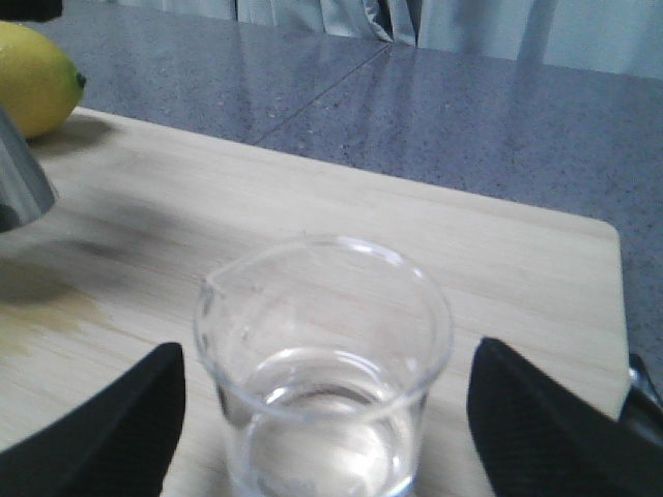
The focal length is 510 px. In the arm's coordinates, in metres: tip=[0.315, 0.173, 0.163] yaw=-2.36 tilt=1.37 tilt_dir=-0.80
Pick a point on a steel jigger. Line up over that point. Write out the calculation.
Steel jigger: pixel (19, 186)
Spot straight below the gripper: (333, 456)
Error right in the picture ≈ -0.104 m
Error up in the picture ≈ 0.071 m
Picture right, in the arm's axes = (cos(yaw), sin(yaw)) = (cos(-2.36), sin(-2.36)) = (-0.710, -0.704)
Picture up, in the arm's axes = (-sin(yaw), cos(yaw)) = (0.704, -0.710)
Move = error right * picture right + error up * picture up = -0.104 * (-0.710, -0.704) + 0.071 * (0.704, -0.710) = (0.124, 0.023) m
Goal = tip + move = (0.315, 0.173) + (0.124, 0.023) = (0.439, 0.196) m
Distance to move = sqrt(0.124^2 + 0.023^2) = 0.126 m
Lined up already (within 0.02 m)? 0.126 >= 0.02, so no
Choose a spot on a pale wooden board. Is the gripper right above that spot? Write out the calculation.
Pale wooden board: pixel (497, 260)
Spot straight below the gripper: (333, 456)
Error right in the picture ≈ 0.068 m
Error up in the picture ≈ 0.087 m
Picture right, in the arm's axes = (cos(yaw), sin(yaw)) = (cos(-2.36), sin(-2.36)) = (-0.710, -0.704)
Picture up, in the arm's axes = (-sin(yaw), cos(yaw)) = (0.704, -0.710)
Move = error right * picture right + error up * picture up = 0.068 * (-0.710, -0.704) + 0.087 * (0.704, -0.710) = (0.013, -0.110) m
Goal = tip + move = (0.315, 0.173) + (0.013, -0.110) = (0.328, 0.063) m
Distance to move = sqrt(0.013^2 + (-0.110)^2) = 0.111 m
Lined up (within 0.02 m)? 0.111 >= 0.02, so no
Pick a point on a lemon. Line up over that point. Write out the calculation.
Lemon: pixel (36, 78)
Spot straight below the gripper: (333, 456)
Error right in the picture ≈ -0.149 m
Error up in the picture ≈ 0.183 m
Picture right, in the arm's axes = (cos(yaw), sin(yaw)) = (cos(-2.36), sin(-2.36)) = (-0.710, -0.704)
Picture up, in the arm's axes = (-sin(yaw), cos(yaw)) = (0.704, -0.710)
Move = error right * picture right + error up * picture up = -0.149 * (-0.710, -0.704) + 0.183 * (0.704, -0.710) = (0.235, -0.025) m
Goal = tip + move = (0.315, 0.173) + (0.235, -0.025) = (0.550, 0.148) m
Distance to move = sqrt(0.235^2 + (-0.025)^2) = 0.236 m
Lined up already (within 0.02 m)? 0.236 >= 0.02, so no
